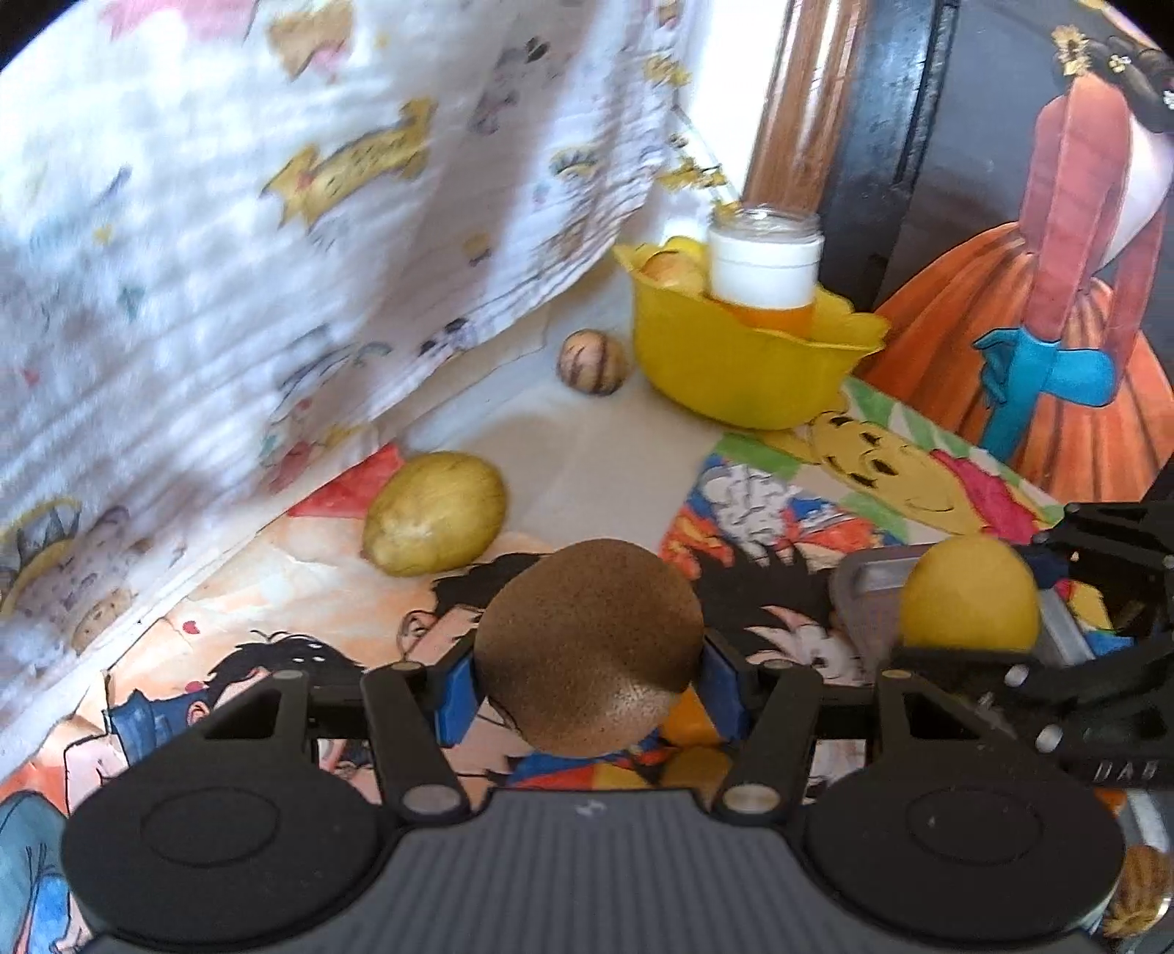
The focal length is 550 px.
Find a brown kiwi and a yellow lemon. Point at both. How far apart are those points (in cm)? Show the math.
Brown kiwi: pixel (588, 643), depth ≈ 11.9 cm
Yellow lemon: pixel (972, 594), depth ≈ 14.8 cm
Offset across the image ≈ 12.8 cm
Depth offset = 14.8 - 11.9 = 2.9 cm
Straight-line distance = √(offset across the image² + depth offset²) = √(12.8² + 2.9²) = 13.1 cm
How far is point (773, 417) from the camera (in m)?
0.378
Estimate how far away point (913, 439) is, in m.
0.452
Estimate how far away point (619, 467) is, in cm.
34.3
